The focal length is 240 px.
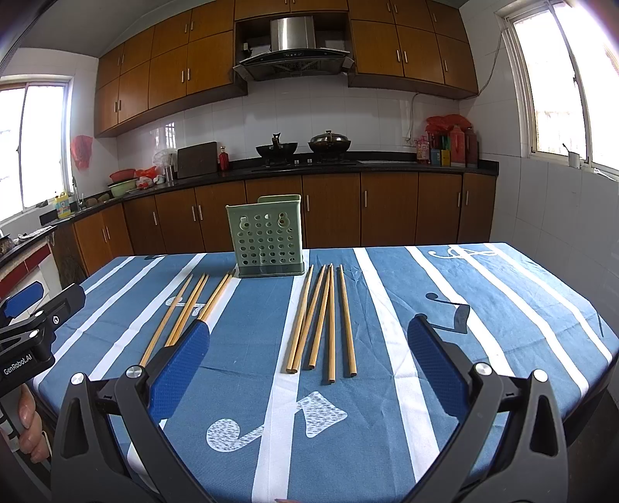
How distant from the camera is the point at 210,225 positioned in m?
1.627

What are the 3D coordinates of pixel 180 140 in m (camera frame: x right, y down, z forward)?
(-1.254, -1.083, 1.915)

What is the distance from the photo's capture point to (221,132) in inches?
74.69

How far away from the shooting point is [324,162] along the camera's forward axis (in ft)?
5.360

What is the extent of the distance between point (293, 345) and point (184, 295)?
25.1 centimetres

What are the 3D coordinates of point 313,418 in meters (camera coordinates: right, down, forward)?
(0.004, 0.160, 0.189)

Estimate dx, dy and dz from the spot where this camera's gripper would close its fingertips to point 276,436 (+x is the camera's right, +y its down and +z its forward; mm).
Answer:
(-31, 133, 40)

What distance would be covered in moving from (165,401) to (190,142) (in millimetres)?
2420

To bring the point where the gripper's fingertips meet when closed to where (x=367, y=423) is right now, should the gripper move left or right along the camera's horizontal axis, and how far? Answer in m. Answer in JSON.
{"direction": "right", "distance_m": 0.054}

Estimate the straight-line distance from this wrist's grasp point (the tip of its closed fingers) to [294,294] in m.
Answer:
0.273

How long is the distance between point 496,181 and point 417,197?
797 millimetres

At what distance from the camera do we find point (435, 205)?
1545 millimetres

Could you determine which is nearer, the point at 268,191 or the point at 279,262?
the point at 279,262

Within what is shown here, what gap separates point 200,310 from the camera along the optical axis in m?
0.362

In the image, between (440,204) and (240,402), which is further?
(440,204)

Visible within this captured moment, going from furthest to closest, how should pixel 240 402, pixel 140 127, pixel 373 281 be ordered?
pixel 140 127, pixel 373 281, pixel 240 402

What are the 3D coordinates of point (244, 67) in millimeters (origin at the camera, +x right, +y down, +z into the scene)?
(-486, -1377, 1355)

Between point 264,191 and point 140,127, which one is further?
point 140,127

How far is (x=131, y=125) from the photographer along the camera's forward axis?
5.426 ft

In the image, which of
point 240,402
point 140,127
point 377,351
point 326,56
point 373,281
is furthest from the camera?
point 140,127

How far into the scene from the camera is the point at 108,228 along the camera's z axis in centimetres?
138.2

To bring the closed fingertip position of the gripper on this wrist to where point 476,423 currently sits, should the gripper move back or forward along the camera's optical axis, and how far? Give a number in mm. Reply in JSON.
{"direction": "back", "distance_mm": 89}

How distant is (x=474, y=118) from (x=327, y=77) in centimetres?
139.7

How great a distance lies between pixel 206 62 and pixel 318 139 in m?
1.149

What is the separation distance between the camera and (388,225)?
161.7cm

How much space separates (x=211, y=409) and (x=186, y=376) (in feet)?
0.518

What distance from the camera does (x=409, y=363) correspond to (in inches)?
9.48
